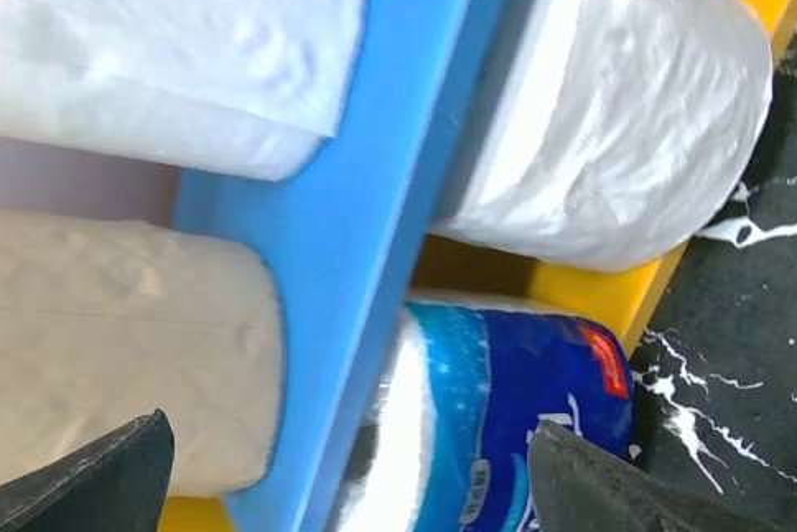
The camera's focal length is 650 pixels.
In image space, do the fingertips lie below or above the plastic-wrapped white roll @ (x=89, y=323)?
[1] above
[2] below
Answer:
2
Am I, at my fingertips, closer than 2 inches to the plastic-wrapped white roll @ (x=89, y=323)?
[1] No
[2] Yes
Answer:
1
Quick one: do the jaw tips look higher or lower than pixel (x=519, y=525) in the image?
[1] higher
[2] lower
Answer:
1
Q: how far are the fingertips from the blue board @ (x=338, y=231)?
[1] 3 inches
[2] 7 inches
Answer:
1
